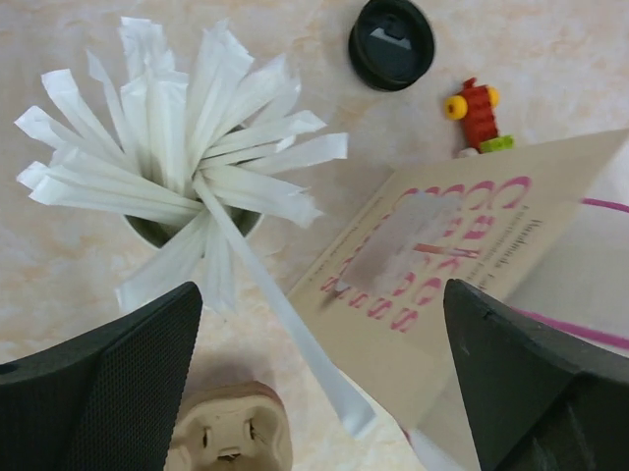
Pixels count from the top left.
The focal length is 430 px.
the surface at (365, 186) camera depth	48.3 cm
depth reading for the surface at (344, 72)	47.4 cm
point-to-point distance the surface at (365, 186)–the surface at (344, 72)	13.0 cm
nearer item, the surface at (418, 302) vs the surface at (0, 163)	the surface at (418, 302)
